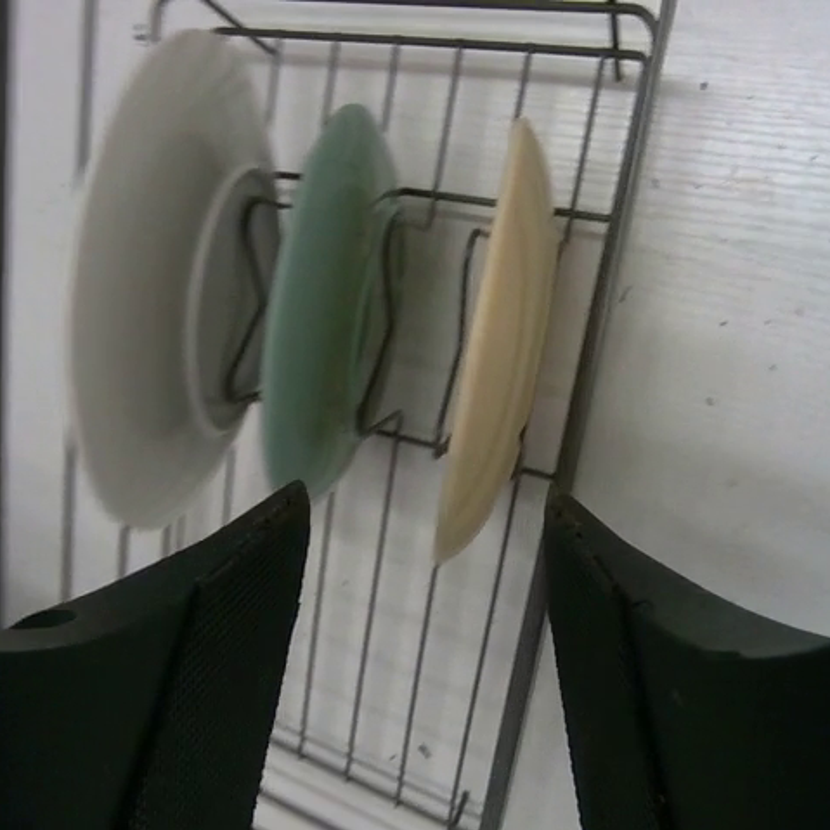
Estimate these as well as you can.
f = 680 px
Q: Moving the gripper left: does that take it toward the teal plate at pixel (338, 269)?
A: Yes
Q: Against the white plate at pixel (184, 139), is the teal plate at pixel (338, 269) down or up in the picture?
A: Down
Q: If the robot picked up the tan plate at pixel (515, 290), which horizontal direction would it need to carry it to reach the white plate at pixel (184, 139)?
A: Left
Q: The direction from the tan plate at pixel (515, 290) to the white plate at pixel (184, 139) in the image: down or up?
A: Up
